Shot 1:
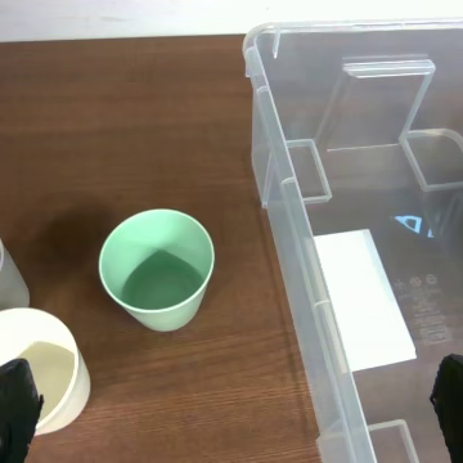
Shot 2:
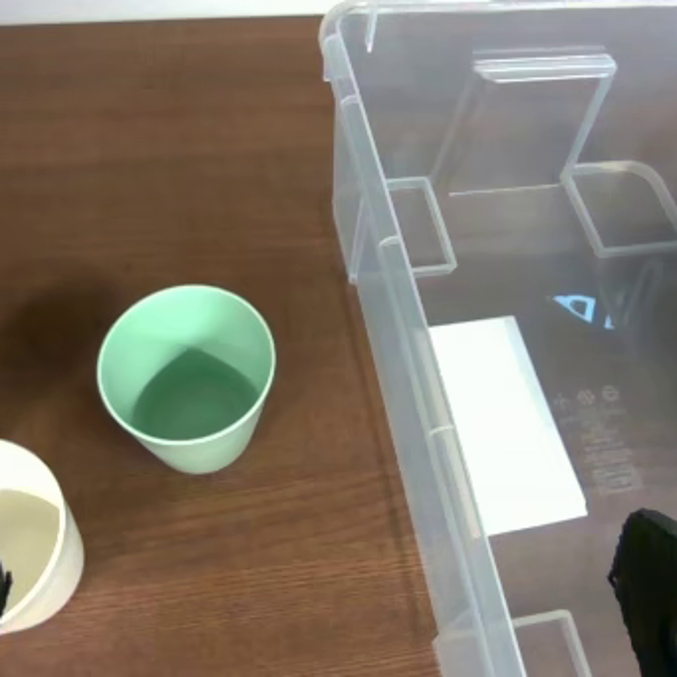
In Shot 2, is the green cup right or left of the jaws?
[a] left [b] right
a
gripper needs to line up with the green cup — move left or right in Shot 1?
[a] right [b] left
b
